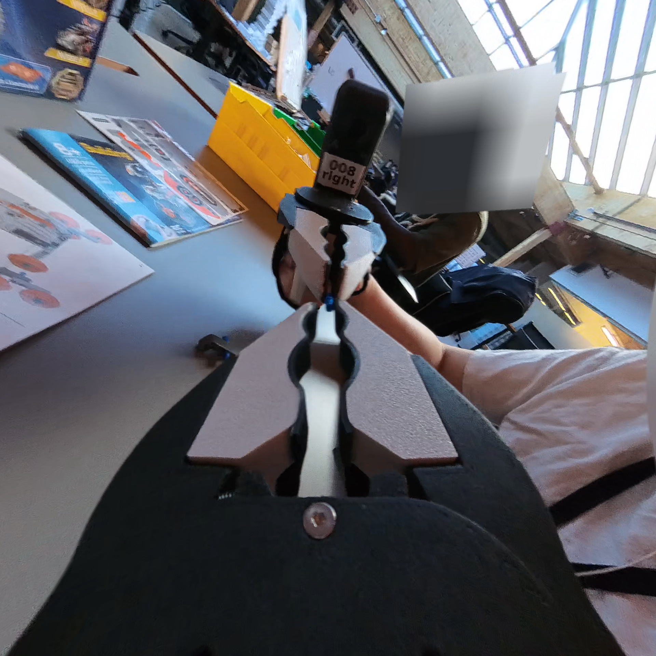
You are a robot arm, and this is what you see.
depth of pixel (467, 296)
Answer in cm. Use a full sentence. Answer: Relative to the camera, pixel (467, 296) sits at a depth of 117.1 centimeters.
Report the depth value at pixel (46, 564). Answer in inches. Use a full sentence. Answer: The depth of pixel (46, 564) is 4.3 inches.
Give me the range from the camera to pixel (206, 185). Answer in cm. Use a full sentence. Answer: Seen from the camera, pixel (206, 185) lies at a depth of 38.9 centimeters.
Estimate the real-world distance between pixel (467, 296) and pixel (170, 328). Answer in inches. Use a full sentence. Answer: As the crow flies, pixel (467, 296) to pixel (170, 328) is 47.4 inches.
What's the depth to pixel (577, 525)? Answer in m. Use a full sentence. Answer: Seen from the camera, pixel (577, 525) lies at a depth of 0.249 meters.
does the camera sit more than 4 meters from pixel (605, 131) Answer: Yes
